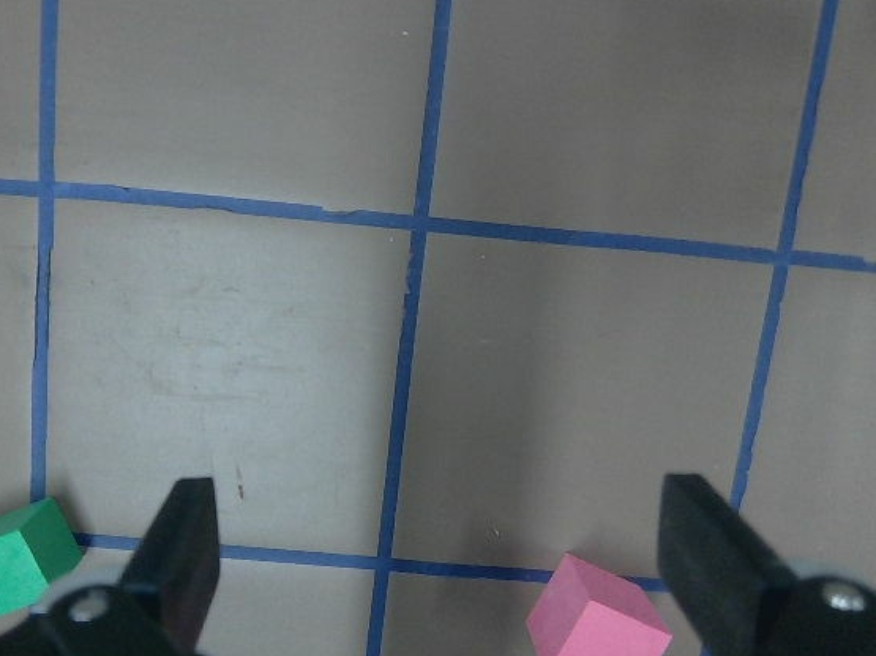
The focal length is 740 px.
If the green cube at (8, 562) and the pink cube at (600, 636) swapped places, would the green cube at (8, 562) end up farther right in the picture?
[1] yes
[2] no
[1]
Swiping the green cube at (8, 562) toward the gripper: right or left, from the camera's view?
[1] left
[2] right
[2]
